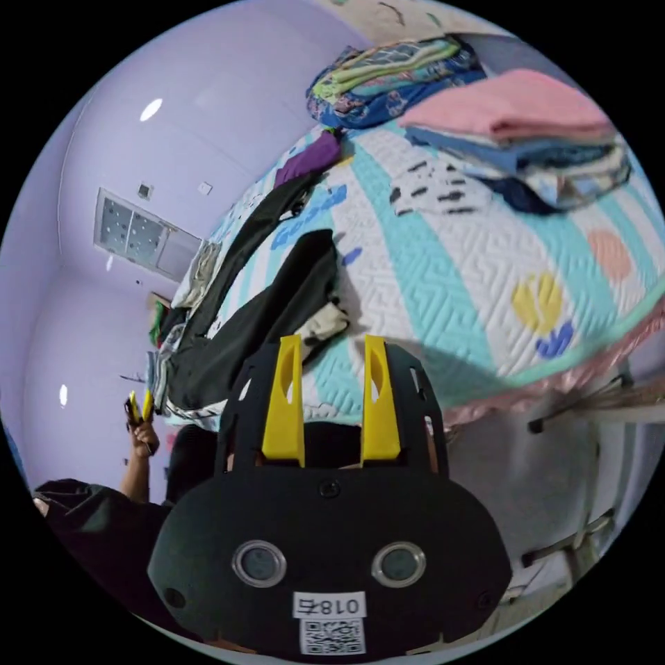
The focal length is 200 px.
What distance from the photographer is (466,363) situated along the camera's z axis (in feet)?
0.496

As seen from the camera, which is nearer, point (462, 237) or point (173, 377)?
point (462, 237)

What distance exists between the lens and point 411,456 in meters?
0.056

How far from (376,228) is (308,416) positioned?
0.294 metres

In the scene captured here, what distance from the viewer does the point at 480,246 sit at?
0.151 metres

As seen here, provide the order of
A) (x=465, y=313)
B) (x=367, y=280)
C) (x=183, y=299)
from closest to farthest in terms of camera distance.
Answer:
(x=465, y=313)
(x=367, y=280)
(x=183, y=299)

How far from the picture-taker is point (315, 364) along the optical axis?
0.253 m

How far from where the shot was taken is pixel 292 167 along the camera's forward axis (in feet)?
1.613

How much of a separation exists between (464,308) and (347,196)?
0.341m

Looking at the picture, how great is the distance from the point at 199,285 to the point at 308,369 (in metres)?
0.937

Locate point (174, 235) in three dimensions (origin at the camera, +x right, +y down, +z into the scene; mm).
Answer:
(-1676, -1044, 1539)

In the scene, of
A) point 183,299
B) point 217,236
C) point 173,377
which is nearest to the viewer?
point 173,377

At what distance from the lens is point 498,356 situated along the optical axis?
0.134m

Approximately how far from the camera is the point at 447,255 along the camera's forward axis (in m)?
0.173

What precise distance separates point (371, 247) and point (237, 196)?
176.3 centimetres

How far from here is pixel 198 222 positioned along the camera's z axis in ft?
4.903

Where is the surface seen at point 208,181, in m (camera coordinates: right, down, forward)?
(-1.035, -1.267, 1.162)

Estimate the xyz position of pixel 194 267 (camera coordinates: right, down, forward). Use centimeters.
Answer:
(-72.0, -34.5, 85.0)

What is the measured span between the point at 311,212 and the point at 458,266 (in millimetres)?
375

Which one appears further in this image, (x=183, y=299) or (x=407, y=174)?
(x=183, y=299)

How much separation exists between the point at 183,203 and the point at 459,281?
218.2cm

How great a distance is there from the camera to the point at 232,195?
133.8 cm
